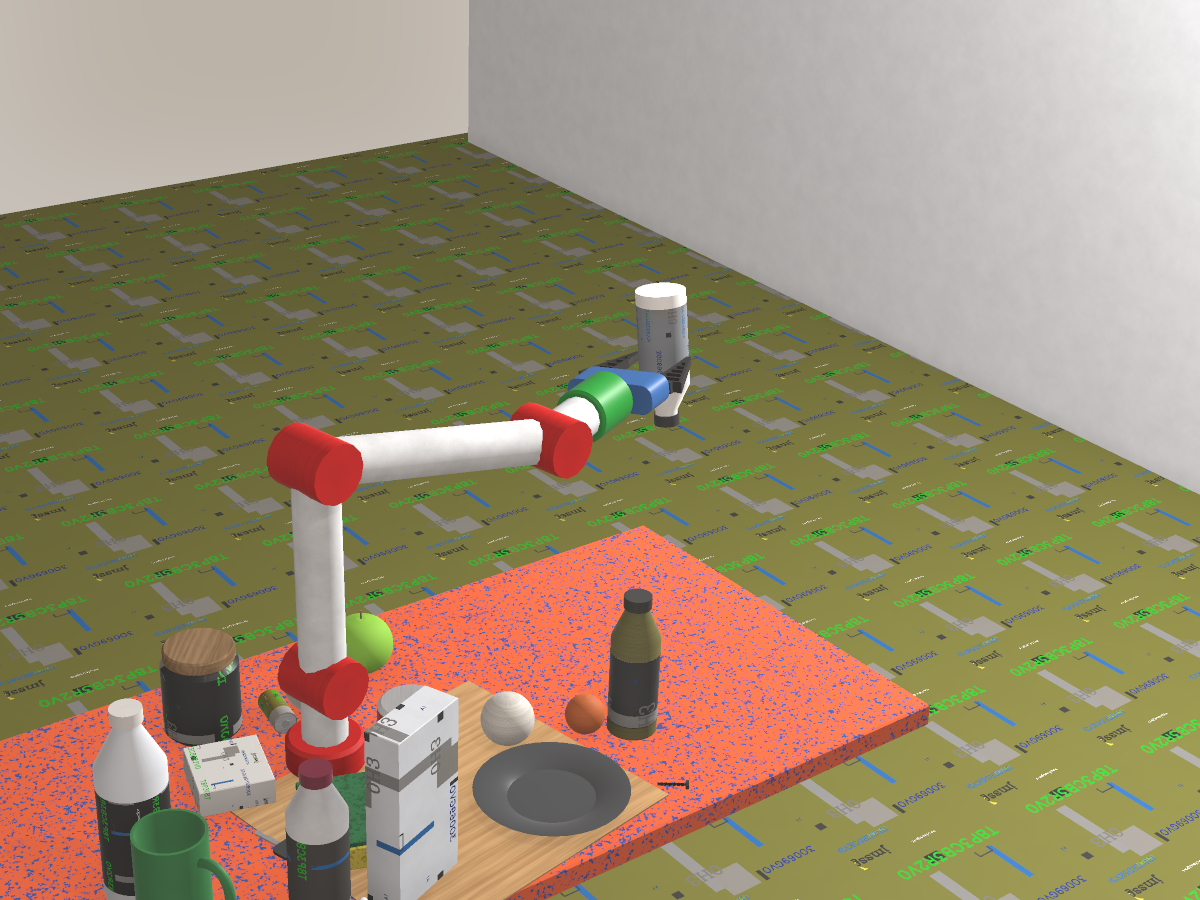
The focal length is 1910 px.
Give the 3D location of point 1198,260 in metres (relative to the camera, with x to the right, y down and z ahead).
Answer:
(1.414, -0.448, 4.513)

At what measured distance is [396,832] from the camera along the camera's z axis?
5.645 ft

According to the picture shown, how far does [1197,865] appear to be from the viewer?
3352mm

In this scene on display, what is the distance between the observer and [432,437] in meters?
1.88

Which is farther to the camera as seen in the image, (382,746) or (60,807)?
(60,807)

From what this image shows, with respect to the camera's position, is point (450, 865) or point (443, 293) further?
point (443, 293)

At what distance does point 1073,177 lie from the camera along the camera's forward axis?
4.77m

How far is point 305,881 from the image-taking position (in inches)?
67.74

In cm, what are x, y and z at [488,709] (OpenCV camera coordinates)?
(-11.6, 27.0, 198.7)

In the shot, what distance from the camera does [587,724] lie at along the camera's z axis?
201.0cm

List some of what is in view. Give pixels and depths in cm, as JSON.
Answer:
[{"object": "ball", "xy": [507, 718], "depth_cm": 197.6}]

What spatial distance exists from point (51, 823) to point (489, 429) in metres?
0.58

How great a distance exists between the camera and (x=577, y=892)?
3.23 metres

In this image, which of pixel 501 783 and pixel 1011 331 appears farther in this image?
pixel 1011 331

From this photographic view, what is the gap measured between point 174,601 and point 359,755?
2190 mm

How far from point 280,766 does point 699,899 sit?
141.7 cm

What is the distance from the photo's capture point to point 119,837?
1.72 m

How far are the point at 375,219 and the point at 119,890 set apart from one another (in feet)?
15.38
